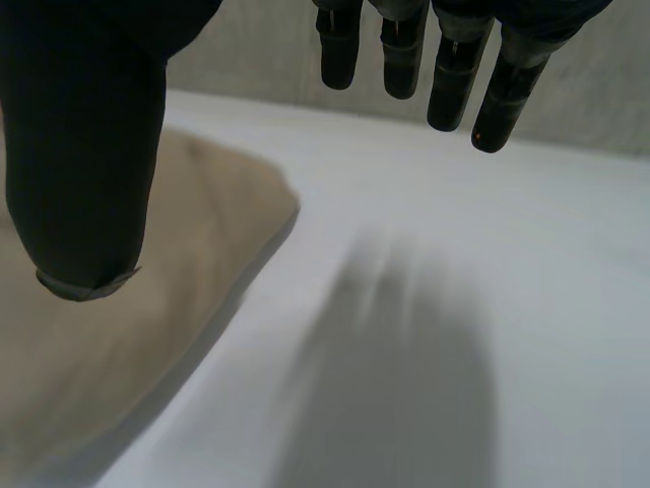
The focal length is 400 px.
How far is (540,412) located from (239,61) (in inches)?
28.63

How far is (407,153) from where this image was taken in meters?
0.514

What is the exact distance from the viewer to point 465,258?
0.950 feet

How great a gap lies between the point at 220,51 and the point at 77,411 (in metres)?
0.712

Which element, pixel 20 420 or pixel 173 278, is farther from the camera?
pixel 173 278

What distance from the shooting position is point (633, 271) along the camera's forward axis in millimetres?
290

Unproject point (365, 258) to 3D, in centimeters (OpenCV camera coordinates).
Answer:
(3.0, 1.2, 27.9)

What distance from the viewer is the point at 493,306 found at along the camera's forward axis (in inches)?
9.58

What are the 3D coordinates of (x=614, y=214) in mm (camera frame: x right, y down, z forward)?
(286, -26, 386)

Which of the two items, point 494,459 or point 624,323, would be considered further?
point 624,323

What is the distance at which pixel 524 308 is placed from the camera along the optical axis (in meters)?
0.243

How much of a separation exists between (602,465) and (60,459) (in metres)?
0.209

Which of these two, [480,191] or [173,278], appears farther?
[480,191]

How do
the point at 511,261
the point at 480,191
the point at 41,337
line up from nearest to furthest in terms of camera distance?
the point at 41,337 → the point at 511,261 → the point at 480,191

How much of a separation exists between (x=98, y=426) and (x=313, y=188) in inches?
10.45

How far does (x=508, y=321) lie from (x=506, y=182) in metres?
0.259

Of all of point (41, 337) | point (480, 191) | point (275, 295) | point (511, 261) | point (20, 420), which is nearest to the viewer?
point (20, 420)

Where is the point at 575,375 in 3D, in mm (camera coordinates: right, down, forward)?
(127, 68, 199)

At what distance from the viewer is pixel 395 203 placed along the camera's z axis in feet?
1.200

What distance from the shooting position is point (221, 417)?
0.534 feet

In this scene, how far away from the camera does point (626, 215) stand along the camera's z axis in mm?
385

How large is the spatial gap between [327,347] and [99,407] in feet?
0.340

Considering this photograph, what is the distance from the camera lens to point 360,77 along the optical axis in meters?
0.677
